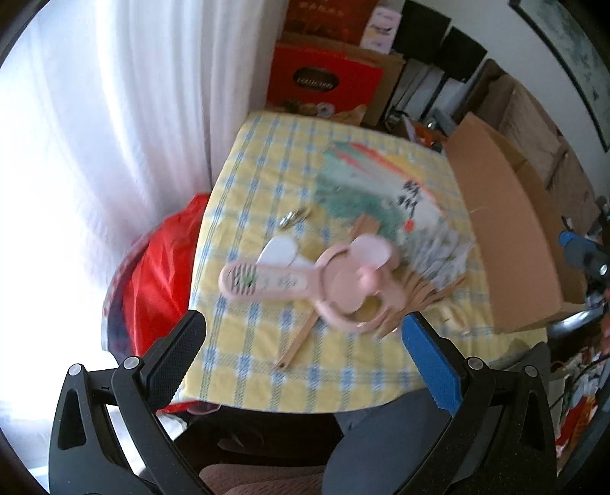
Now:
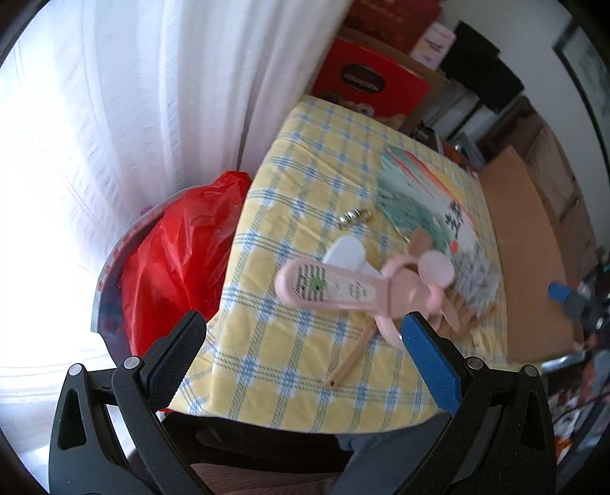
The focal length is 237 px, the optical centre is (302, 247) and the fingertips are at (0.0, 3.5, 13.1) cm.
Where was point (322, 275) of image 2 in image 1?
[253, 272]
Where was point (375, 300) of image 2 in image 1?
[307, 287]
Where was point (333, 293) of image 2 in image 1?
[264, 286]
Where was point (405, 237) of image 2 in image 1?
[347, 225]
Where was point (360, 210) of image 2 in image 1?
[300, 209]
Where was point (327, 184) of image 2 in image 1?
[269, 192]
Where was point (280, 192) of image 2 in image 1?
[226, 208]
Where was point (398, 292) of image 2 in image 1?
[331, 278]
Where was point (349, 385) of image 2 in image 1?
[300, 367]
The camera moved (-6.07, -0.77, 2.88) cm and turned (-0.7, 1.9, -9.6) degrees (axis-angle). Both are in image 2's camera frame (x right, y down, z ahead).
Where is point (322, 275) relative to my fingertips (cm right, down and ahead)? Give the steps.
In image 1: (253, 272)
Lens distortion: small
With the camera's turn undone = (253, 272) rotated by (0.7, -1.9, 9.6) degrees = (242, 260)
Parallax in x = 242 - 322 = -80 px
Pixels from centre = 242 - 302 = -60 px
Depth = (focal length * move right - pixels from centre * move ahead) / parallax = (237 * (-6.07) - (-60) * 2.88) / (-80) = (-1438.59 - (-172.8)) / (-80) = -1265.79 / (-80) = 15.8 cm
Right of the camera = (x - centre x) * depth / focal length = (322 - 302) * 15.8 / 237 = 1.3 cm
Down from the camera = (y - centre y) * depth / focal length = (275 - 247) * 15.8 / 237 = 1.9 cm
Offset = (right, down, depth) - fingertips = (1.3, 1.9, 15.8) - (0.0, 3.5, 13.1) = (1.3, -1.6, 2.7) cm
Is that point where the fingertips would close? no
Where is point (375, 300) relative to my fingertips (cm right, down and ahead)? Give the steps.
In image 1: (307, 287)
Lens distortion: small
With the camera's turn undone = (307, 287) rotated by (0.7, -1.9, 9.6) degrees = (293, 284)
Parallax in x = 293 - 375 = -82 px
Pixels from centre = 293 - 302 = -9 px
Depth = (focal length * move right - pixels from centre * move ahead) / parallax = (237 * (-6.07) - (-9) * 2.88) / (-82) = (-1438.59 - (-25.92)) / (-82) = -1412.67 / (-82) = 17.2 cm
Right of the camera ~ 5.6 cm
Down from the camera ~ 4.1 cm
Offset = (right, down, depth) - fingertips = (5.6, 4.1, 17.2) - (0.0, 3.5, 13.1) = (5.6, 0.6, 4.1) cm
Is that point where the fingertips would close? no
